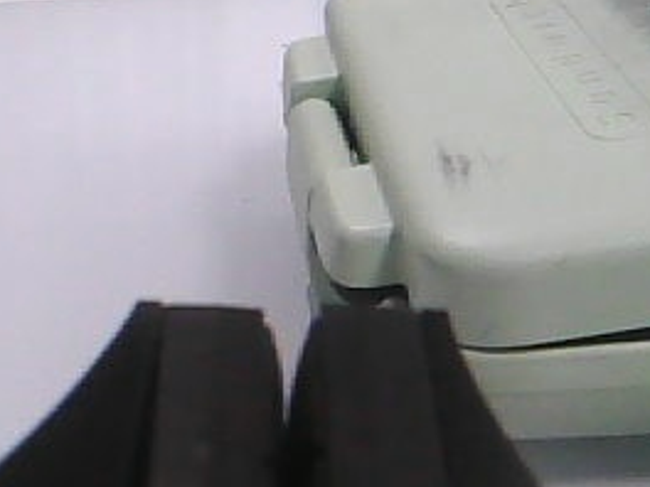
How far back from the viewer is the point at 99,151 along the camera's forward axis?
2.141ft

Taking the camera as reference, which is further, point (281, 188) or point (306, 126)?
point (281, 188)

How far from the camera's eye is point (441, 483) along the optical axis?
0.088m

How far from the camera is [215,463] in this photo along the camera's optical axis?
3.55 inches

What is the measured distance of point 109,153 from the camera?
65.2 centimetres

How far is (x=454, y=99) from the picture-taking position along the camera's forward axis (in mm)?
441

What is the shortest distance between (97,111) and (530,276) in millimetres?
408

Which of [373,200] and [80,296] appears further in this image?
[80,296]

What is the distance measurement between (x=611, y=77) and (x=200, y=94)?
0.341 meters

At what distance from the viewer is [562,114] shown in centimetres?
42.0

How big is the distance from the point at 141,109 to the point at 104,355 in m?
0.613

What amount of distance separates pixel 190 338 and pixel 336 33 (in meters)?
0.431

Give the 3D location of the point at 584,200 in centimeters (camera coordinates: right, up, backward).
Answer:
(7.9, 1.3, -37.3)

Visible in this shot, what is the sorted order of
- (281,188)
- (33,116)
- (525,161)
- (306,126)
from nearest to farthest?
(525,161) < (306,126) < (281,188) < (33,116)

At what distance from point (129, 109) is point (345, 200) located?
0.326 m

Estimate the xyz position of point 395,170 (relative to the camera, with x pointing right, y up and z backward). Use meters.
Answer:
(0.024, 0.025, -0.409)

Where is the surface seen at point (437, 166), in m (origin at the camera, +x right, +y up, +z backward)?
(0.037, 0.026, -0.400)

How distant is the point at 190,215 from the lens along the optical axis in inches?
23.11

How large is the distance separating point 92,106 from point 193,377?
629 mm

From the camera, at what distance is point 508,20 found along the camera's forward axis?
49.7 centimetres

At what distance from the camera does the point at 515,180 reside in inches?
15.21

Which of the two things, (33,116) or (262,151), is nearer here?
(262,151)

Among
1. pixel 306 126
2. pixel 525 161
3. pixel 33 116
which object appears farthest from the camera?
pixel 33 116
